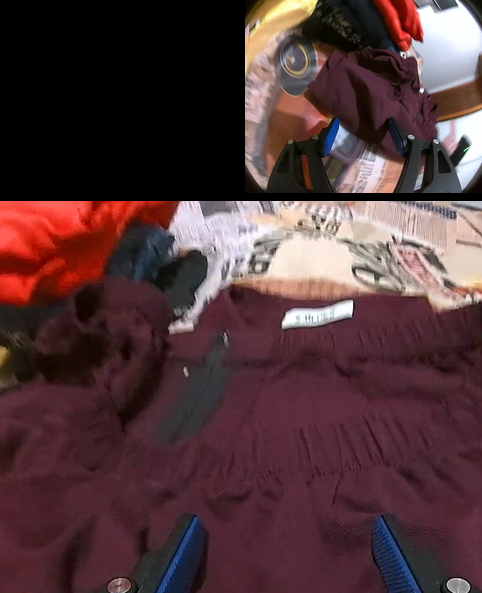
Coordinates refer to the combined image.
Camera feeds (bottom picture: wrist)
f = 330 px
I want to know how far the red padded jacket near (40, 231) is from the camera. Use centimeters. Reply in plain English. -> In camera coordinates, the red padded jacket near (40, 231) has a depth of 23.3 cm.
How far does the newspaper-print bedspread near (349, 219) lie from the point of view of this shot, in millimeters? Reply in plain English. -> The distance between the lens and the newspaper-print bedspread near (349, 219) is 520 mm.
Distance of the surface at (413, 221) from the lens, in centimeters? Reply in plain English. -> The z-distance from the camera to the surface at (413, 221) is 50.1 cm.
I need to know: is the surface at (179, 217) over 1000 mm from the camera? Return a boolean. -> False
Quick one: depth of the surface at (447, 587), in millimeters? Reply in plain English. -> Along the camera's viewing axis, the surface at (447, 587) is 55 mm out.
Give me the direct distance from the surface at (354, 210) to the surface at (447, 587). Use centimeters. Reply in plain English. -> A string stretched from the surface at (354, 210) to the surface at (447, 587) would measure 64.5 cm.
